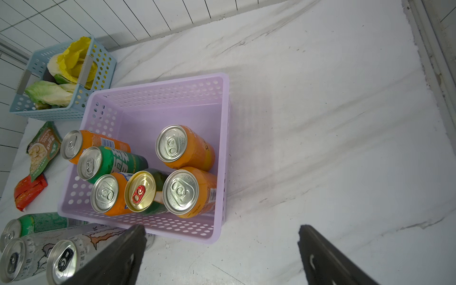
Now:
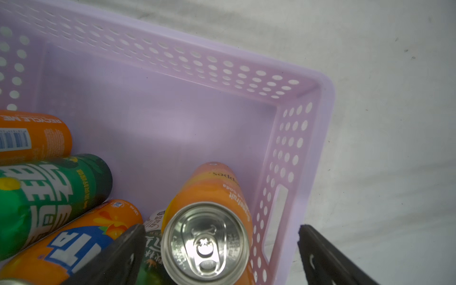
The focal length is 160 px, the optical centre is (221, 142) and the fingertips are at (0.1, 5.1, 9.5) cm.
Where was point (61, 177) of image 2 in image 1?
[125, 153]
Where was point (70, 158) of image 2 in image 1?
[129, 152]
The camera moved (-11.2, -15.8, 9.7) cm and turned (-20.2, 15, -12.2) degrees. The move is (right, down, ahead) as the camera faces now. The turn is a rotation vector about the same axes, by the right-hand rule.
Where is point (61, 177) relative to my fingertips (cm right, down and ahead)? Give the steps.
Match in image 1: (125, 153)
Lens distortion: small
Corrected for the turn = (125, 153) rotated by (20.2, -15, 12.2) degrees = (52, 57)
Disparity in y = 57 - 177 = -120 px
Pixels from centre = 57 - 142 = -85 px
Depth = (focal length * move down - pixels from centre * move ahead) / disparity = (160 * (-15.8) - (-85) * 9.7) / (-120) = (-2528 - (-824.5)) / (-120) = -1703.5 / (-120) = 14.2 cm
Right of the camera ≈ -14.3 cm
Down from the camera ≈ 2.9 cm
From the fingertips = (right, down, depth) - fingertips = (-14.3, 2.9, 14.2) - (0.1, 5.1, 9.5) = (-14.4, -2.2, 4.7) cm
Would closing now pinch that exact spot? no
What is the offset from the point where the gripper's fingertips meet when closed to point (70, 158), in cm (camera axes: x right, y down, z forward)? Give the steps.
Match in image 1: (129, 152)
Lens distortion: small
Corrected for the turn = (129, 152) rotated by (20.2, -15, 12.2) degrees = (58, 58)
Disparity in y = 58 - 158 = -100 px
Pixels from centre = 58 - 142 = -84 px
Depth = (focal length * move down - pixels from centre * move ahead) / disparity = (160 * (-15.8) - (-84) * 9.7) / (-100) = (-2528 - (-814.8)) / (-100) = -1713.2 / (-100) = 17.1 cm
Right of the camera = (x - centre x) * depth / focal length = (70 - 221) * 17.1 / 160 = -16.1 cm
Down from the camera = (y - centre y) * depth / focal length = (158 - 142) * 17.1 / 160 = 1.7 cm
From the fingertips = (right, down, depth) - fingertips = (-16.1, 1.7, 17.1) - (0.1, 5.1, 9.5) = (-16.2, -3.4, 7.6) cm
Would closing now pinch that exact spot? no
